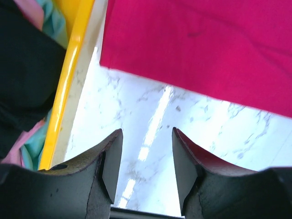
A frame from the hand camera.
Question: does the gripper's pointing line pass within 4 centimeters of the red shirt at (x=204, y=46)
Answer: no

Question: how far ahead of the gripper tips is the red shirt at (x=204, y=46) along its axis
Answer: That'd be 15.7 centimeters.

